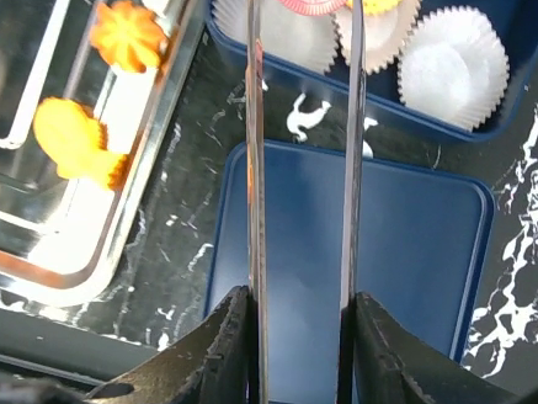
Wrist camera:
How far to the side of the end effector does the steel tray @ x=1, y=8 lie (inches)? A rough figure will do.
Around 7 inches left.
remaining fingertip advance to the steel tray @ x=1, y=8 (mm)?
It's 217 millimetres.
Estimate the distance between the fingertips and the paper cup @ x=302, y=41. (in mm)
My estimate: 210 millimetres.
